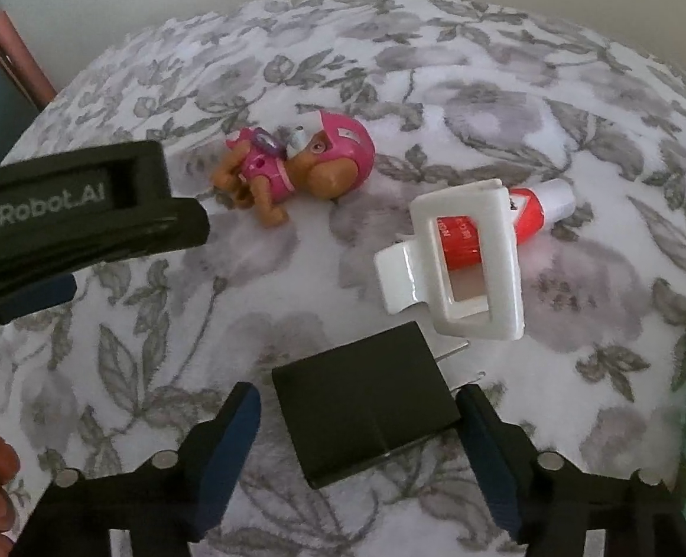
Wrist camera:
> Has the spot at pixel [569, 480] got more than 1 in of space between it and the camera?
Yes
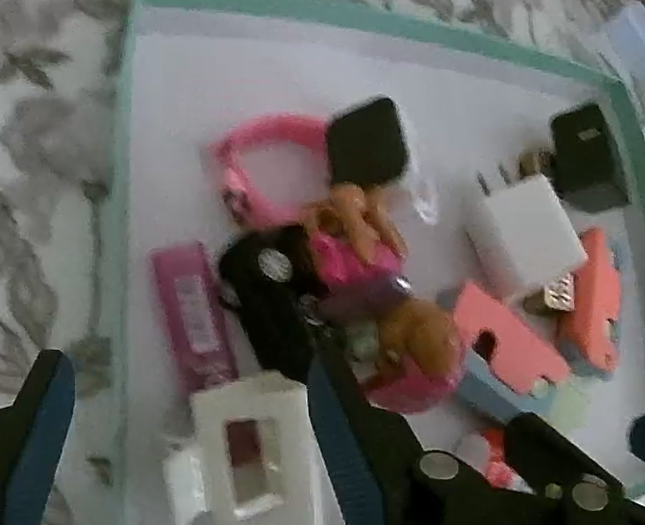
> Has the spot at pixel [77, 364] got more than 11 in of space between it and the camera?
No
